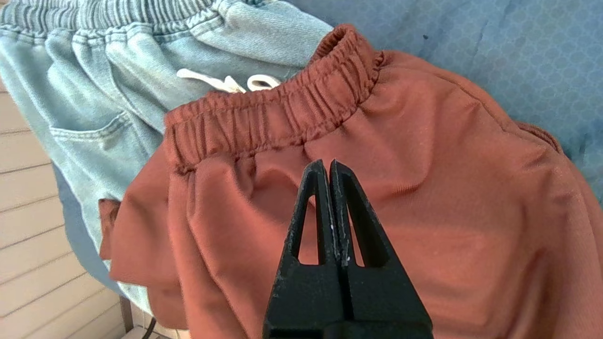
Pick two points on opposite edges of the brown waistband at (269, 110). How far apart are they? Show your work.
Physical size ≈ 14.7 cm
Endpoints: (170, 161), (382, 54)
Size in pixels = √((382 - 170)² + (161 - 54)²) = 237 px
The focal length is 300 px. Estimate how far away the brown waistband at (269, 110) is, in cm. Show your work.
Distance from the camera = focal length · physical size / size in pixels = 300 · 14.7 / 237 = 18.6 cm
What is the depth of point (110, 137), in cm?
29.8
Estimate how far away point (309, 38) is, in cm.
20.5
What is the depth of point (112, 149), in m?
0.303
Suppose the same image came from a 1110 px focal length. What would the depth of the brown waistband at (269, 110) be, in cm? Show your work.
Distance from the camera = focal length · physical size / size in pixels = 1110 · 14.7 / 237 = 68.8 cm
